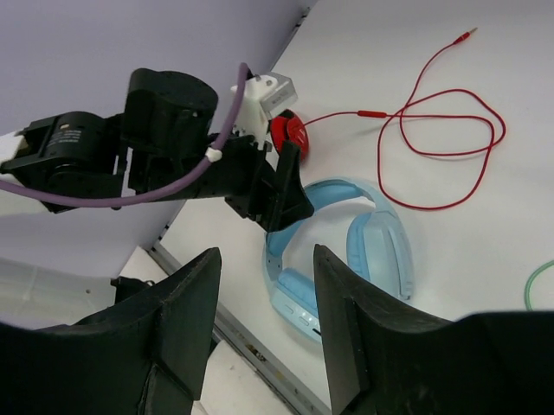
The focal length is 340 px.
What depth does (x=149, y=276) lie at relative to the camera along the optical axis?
0.718 metres

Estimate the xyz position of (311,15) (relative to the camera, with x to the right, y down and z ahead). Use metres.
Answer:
(0.079, -0.469, 0.819)

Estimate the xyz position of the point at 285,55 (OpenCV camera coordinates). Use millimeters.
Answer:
(16, -365, 805)

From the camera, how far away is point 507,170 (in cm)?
38.5

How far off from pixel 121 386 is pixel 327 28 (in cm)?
82.2

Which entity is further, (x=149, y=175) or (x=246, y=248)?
(x=246, y=248)

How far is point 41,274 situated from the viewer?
1.392 ft

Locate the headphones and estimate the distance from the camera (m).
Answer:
(381, 251), 0.342 m

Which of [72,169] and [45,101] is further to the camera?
[45,101]

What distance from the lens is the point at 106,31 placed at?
645 millimetres

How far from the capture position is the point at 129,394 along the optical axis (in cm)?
6.3

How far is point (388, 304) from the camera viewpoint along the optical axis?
0.083 m

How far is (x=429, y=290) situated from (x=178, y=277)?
343mm

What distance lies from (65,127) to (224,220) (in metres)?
0.389

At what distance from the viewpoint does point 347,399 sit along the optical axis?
0.262 feet

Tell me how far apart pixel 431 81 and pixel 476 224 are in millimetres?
246

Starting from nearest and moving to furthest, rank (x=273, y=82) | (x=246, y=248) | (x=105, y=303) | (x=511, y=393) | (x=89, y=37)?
(x=511, y=393) → (x=273, y=82) → (x=105, y=303) → (x=246, y=248) → (x=89, y=37)

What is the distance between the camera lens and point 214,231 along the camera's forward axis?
2.166ft
